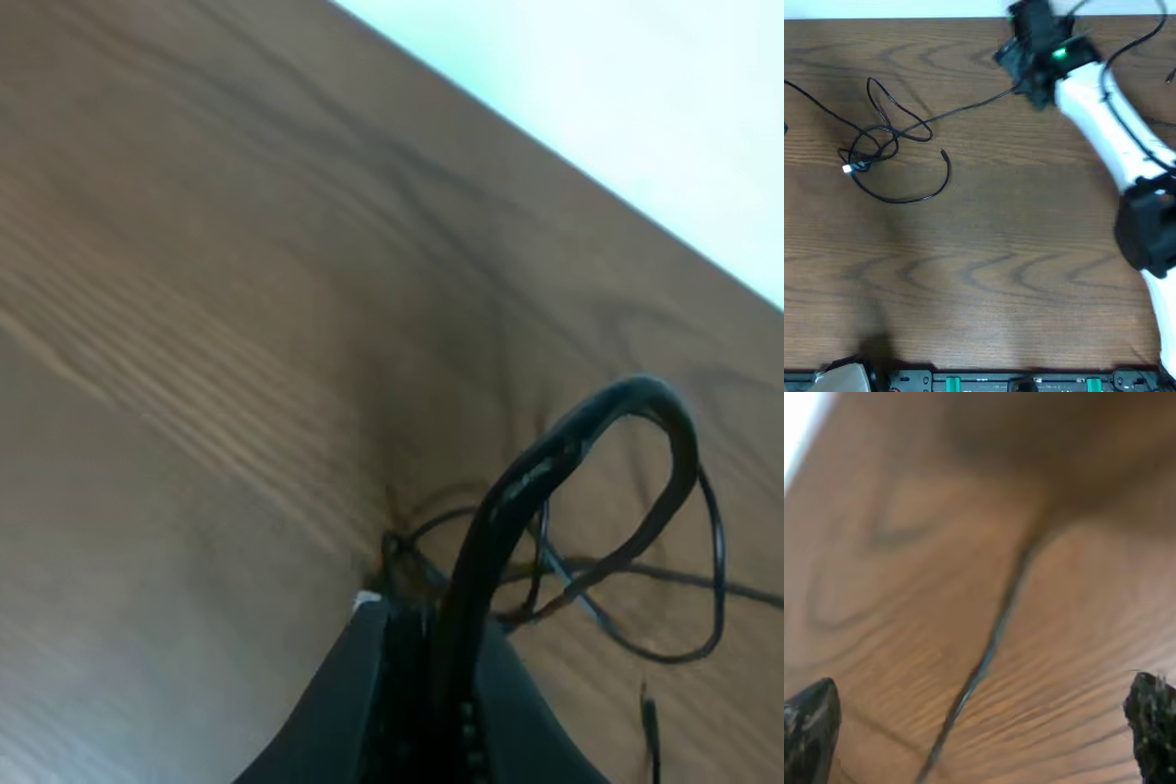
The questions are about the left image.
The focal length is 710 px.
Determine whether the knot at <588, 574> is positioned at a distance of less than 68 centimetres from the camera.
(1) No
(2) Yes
(2) Yes
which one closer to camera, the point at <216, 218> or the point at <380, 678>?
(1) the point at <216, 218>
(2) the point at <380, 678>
(2) the point at <380, 678>
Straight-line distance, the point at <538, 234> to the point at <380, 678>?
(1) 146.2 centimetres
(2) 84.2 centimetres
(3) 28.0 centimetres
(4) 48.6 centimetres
(4) 48.6 centimetres
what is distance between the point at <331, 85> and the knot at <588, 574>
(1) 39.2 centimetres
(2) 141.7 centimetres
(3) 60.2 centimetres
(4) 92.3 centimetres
(1) 39.2 centimetres
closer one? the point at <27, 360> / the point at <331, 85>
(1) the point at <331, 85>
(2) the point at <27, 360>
(2) the point at <27, 360>
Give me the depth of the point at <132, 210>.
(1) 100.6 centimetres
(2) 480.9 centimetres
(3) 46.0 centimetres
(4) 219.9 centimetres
(3) 46.0 centimetres
